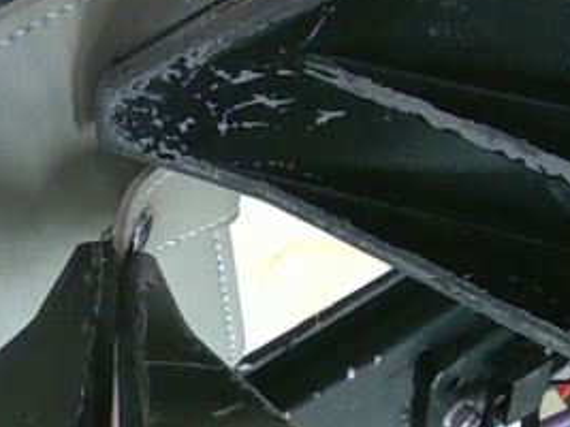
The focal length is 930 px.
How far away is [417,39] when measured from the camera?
0.118m

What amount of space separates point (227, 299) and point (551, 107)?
100 mm

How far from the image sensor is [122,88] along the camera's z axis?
0.433 feet

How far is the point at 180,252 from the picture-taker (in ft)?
0.570

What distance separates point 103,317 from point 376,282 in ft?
0.604

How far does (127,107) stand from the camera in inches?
5.26

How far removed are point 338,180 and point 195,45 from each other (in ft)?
0.093

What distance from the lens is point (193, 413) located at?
83 millimetres

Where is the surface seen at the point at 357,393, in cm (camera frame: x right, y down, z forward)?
(2.1, 5.6, 30.0)

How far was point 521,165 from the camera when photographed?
127 mm

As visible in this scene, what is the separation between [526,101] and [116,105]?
5.6 cm

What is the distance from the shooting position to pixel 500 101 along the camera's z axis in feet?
0.393

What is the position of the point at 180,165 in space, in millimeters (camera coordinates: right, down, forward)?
(-16, -7, 138)

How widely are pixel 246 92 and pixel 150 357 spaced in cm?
4.5

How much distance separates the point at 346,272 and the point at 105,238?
111 millimetres

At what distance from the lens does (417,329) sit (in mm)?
303

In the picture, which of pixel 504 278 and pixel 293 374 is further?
pixel 293 374

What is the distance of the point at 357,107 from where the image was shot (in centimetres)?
12.6

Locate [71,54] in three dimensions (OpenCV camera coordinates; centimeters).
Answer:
(-3.2, -2.4, 13.5)
